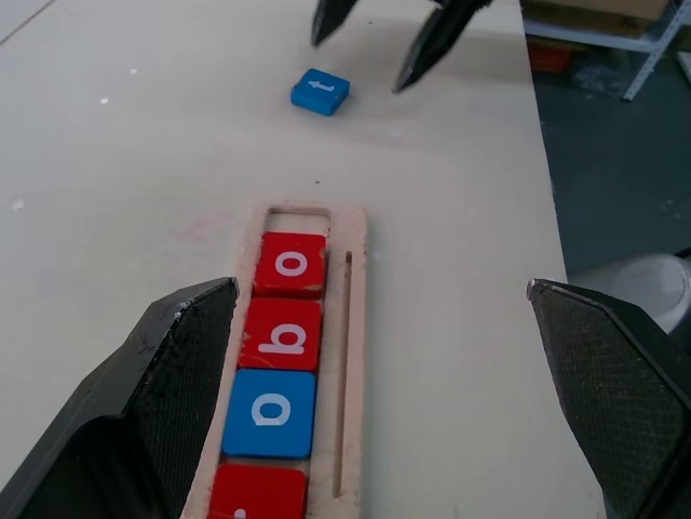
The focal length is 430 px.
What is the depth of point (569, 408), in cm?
8.6
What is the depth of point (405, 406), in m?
0.17
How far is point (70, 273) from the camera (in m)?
0.20
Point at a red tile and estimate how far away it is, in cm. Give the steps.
Pixel: (292, 267)
Endpoints: (258, 263), (325, 267)
Size in the image = √((325 - 258)² + (267 - 263)²) = 67 px
True size ≈ 3.0 cm
Distance = focal length · true size / size in the image = 430 · 3.0 / 67 = 19.3 cm
